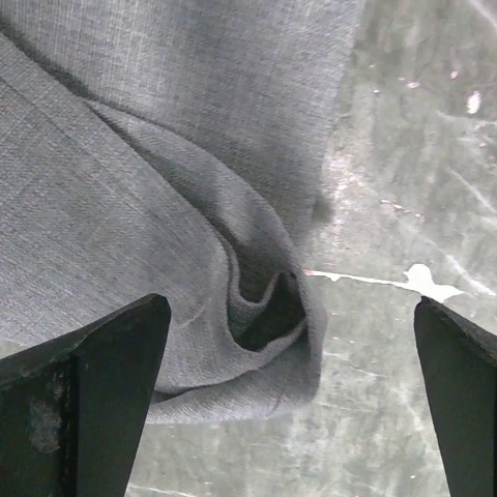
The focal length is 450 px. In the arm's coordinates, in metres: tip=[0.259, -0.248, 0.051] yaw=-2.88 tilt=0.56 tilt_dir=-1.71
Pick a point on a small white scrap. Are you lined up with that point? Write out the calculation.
Small white scrap: pixel (474, 100)
Spot straight below the gripper: (275, 271)
Gap right in the image ≈ 0.086 m
Gap up in the image ≈ 0.062 m
Image right, in the arm's axes = (cos(yaw), sin(yaw)) = (cos(-2.88), sin(-2.88)) = (-0.966, -0.259)
Image up, in the arm's axes = (-sin(yaw), cos(yaw)) = (0.259, -0.966)
Move = gap right * image right + gap up * image up = 0.086 * (-0.966, -0.259) + 0.062 * (0.259, -0.966) = (-0.067, -0.082) m
Target = tip + move = (0.259, -0.248) + (-0.067, -0.082) = (0.192, -0.330) m
Distance to move = sqrt((-0.067)^2 + (-0.082)^2) = 0.106 m
Lined up (within 0.02 m)? 0.106 >= 0.02, so no
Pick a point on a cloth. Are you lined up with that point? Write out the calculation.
Cloth: pixel (99, 132)
Spot straight below the gripper: (275, 271)
Gap right in the image ≈ -0.056 m
Gap up in the image ≈ 0.053 m
Image right, in the arm's axes = (cos(yaw), sin(yaw)) = (cos(-2.88), sin(-2.88)) = (-0.966, -0.259)
Image up, in the arm's axes = (-sin(yaw), cos(yaw)) = (0.259, -0.966)
Move = gap right * image right + gap up * image up = -0.056 * (-0.966, -0.259) + 0.053 * (0.259, -0.966) = (0.068, -0.037) m
Target = tip + move = (0.259, -0.248) + (0.068, -0.037) = (0.327, -0.285) m
Distance to move = sqrt(0.068^2 + (-0.037)^2) = 0.077 m
Lined up (within 0.02 m)? 0.077 >= 0.02, so no
